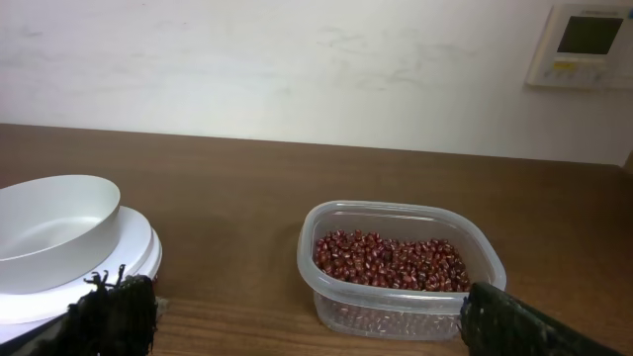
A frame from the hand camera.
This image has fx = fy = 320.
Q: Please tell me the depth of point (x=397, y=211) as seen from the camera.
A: 12.4 inches
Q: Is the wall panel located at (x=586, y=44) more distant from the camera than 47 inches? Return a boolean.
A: false
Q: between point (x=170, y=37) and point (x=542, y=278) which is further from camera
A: point (x=170, y=37)
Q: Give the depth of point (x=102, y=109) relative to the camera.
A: 24.5 inches
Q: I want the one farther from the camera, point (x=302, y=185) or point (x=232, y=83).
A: point (x=232, y=83)
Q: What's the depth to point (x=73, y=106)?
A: 24.5 inches
